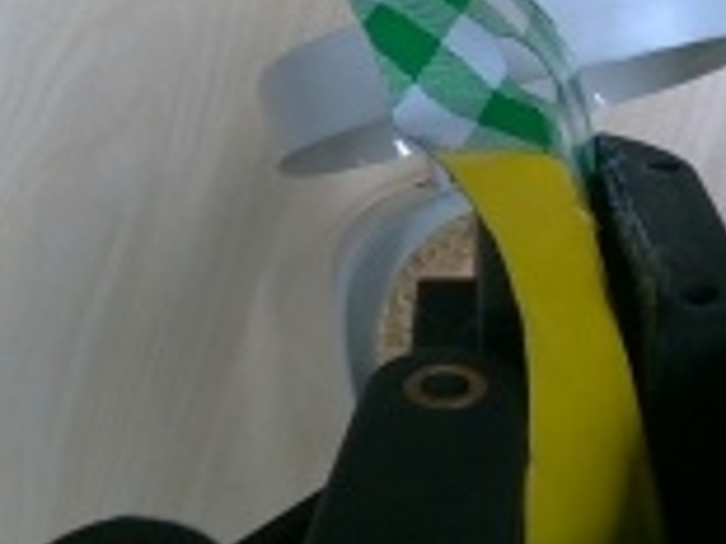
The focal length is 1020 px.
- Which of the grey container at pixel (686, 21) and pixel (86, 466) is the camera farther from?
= pixel (86, 466)
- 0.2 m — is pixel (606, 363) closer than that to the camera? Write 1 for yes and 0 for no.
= 1
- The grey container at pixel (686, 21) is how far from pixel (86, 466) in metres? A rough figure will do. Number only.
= 0.23
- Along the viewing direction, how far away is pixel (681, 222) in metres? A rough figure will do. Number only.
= 0.09
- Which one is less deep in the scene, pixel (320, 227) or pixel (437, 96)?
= pixel (437, 96)
